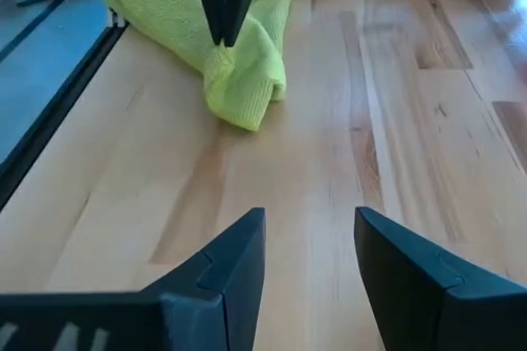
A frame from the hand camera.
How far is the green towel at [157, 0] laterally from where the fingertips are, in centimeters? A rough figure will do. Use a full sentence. Taken left-right from the claw, the green towel is located 12 cm to the left.
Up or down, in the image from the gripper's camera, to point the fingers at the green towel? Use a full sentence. Going by the hand-eye camera, the hand must shift toward the green towel up.
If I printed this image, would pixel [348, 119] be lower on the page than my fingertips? No.
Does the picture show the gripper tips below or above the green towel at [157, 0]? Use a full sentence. In the picture, the gripper tips are below the green towel at [157, 0].
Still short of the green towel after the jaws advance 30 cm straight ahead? no
